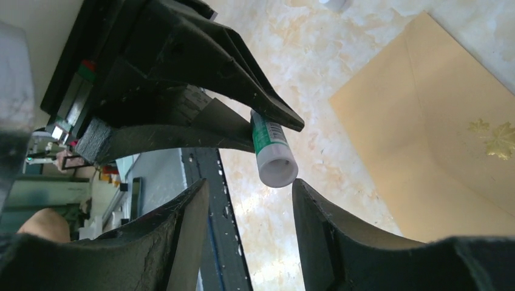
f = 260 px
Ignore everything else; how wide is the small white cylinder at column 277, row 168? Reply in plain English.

In reality, the small white cylinder at column 277, row 168 is 1.7 cm wide.

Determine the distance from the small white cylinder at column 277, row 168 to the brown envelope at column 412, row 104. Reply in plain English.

Measured point to point, the small white cylinder at column 277, row 168 and the brown envelope at column 412, row 104 are 14.9 cm apart.

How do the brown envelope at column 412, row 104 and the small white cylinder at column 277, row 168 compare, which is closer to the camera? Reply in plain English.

In this photo, of the brown envelope at column 412, row 104 and the small white cylinder at column 277, row 168, the one closer to the camera is the small white cylinder.

